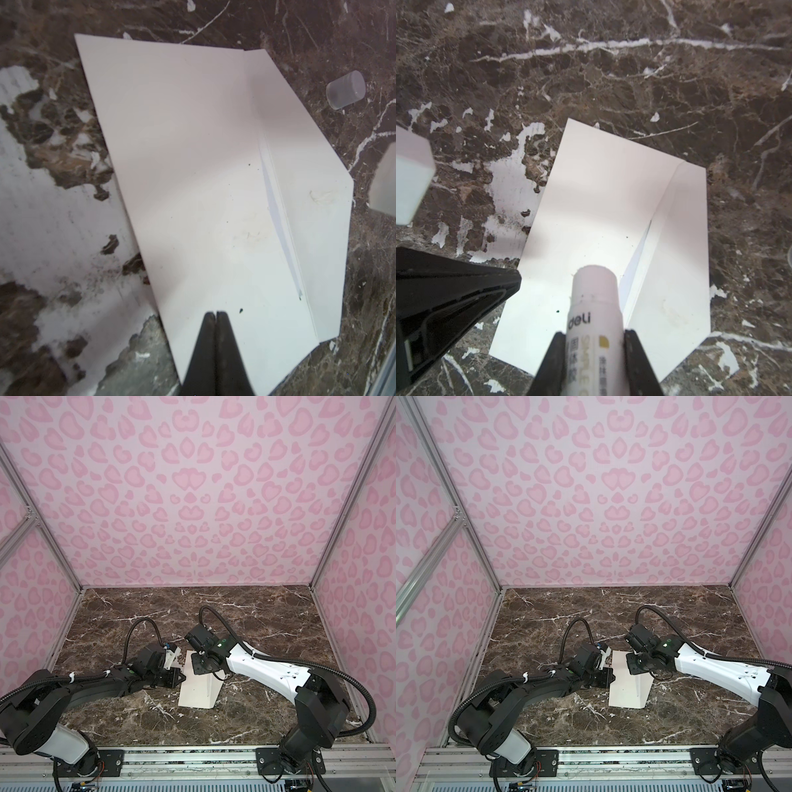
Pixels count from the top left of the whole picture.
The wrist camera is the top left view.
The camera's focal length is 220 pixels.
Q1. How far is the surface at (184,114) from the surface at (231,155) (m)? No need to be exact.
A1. 0.04

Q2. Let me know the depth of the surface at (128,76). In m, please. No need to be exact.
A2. 0.12

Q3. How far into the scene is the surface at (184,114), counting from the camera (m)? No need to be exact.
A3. 0.13

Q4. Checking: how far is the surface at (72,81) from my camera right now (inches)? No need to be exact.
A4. 4

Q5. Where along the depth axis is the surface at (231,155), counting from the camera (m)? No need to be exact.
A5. 0.14

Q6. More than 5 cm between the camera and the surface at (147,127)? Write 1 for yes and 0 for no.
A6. 1

